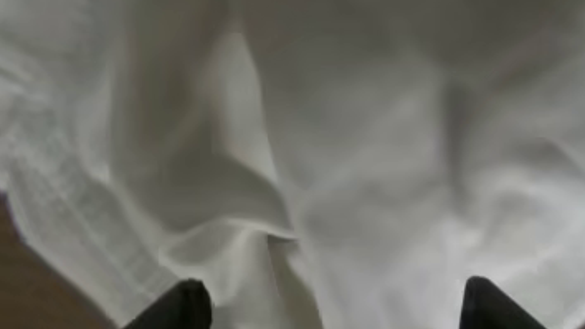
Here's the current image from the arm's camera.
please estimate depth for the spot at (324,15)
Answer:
0.108 meters
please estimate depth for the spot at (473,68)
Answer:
0.112 meters
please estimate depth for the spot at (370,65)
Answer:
0.112 meters
